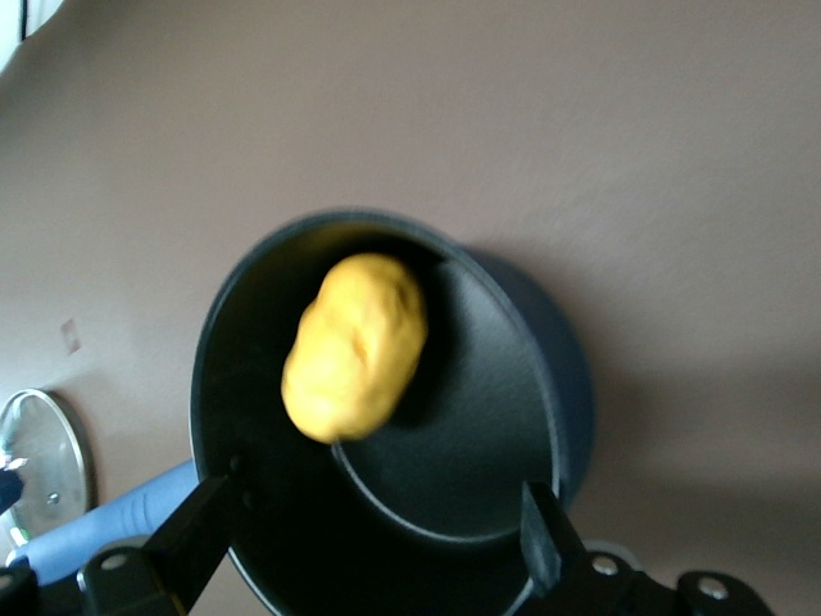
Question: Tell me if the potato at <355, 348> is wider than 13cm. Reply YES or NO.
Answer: NO

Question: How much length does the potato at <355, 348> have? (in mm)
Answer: My estimate is 94mm.

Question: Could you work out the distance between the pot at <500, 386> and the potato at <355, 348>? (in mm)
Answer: Roughly 74mm.

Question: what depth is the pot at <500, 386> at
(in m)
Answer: I'd estimate 0.243m.

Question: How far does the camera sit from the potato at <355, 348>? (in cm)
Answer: Estimated at 22.3cm.

